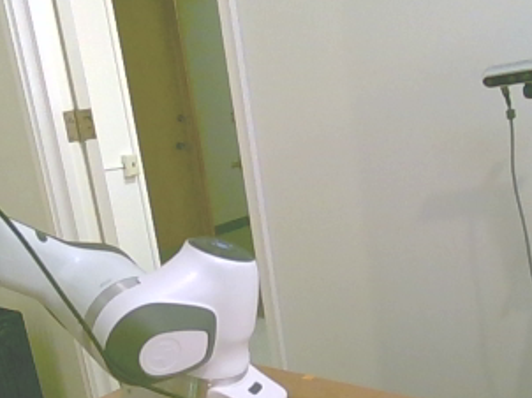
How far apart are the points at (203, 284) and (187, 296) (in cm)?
2.0
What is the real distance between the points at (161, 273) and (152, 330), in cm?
6.3
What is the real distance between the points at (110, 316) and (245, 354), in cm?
15.9
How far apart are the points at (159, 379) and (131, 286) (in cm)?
8.9
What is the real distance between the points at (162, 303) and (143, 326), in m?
0.028
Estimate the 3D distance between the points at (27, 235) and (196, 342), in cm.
18.3
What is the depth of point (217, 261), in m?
0.652
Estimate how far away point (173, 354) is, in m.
0.627
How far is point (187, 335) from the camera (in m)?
0.627
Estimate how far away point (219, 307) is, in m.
0.660
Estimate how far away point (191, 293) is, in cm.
64.0
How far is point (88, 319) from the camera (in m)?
0.629
